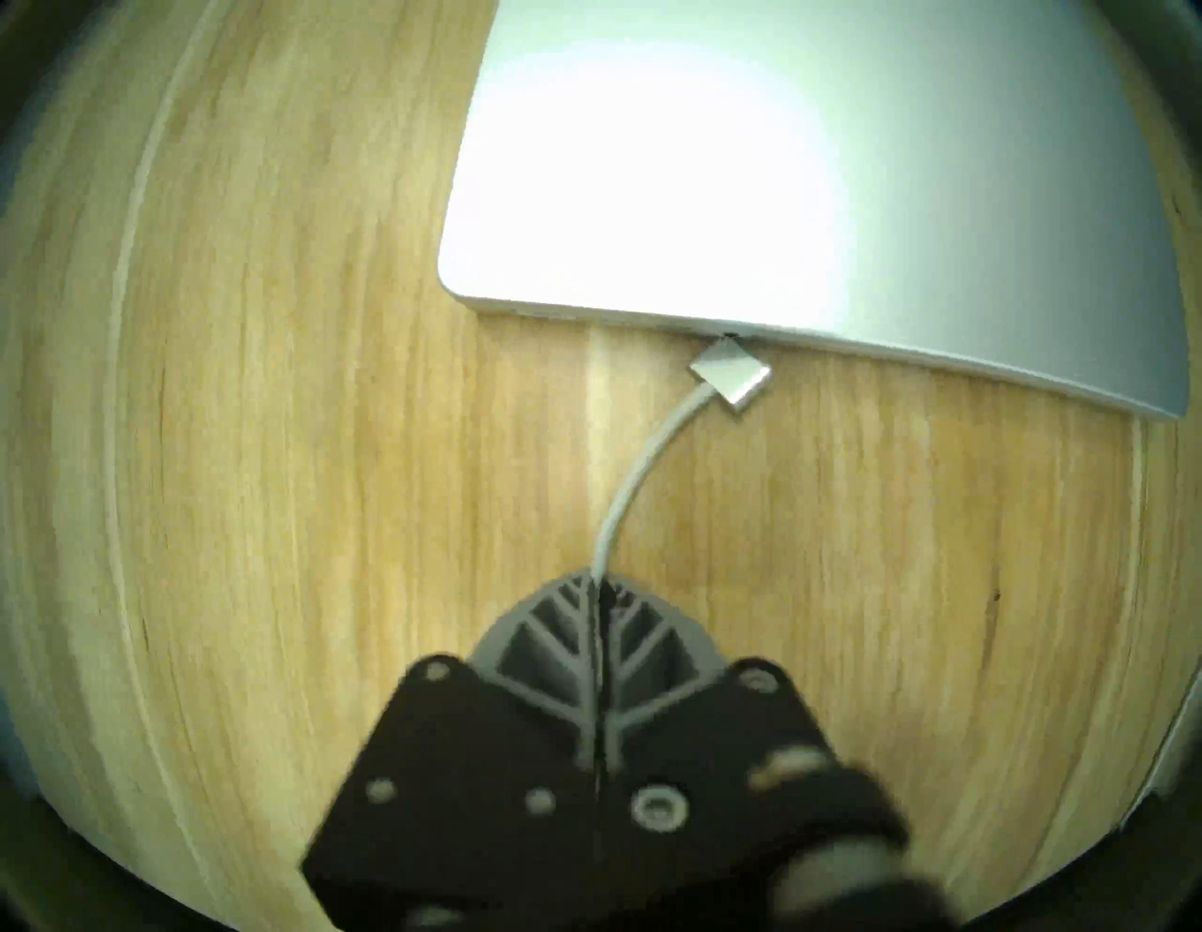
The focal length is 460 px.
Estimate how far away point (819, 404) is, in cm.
11.4
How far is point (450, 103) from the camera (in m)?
0.13
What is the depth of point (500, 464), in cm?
12.5
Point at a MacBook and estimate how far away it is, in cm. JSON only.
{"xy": [749, 182], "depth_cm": 10.0}
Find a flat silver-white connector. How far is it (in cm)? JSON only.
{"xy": [729, 376], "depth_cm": 11.0}
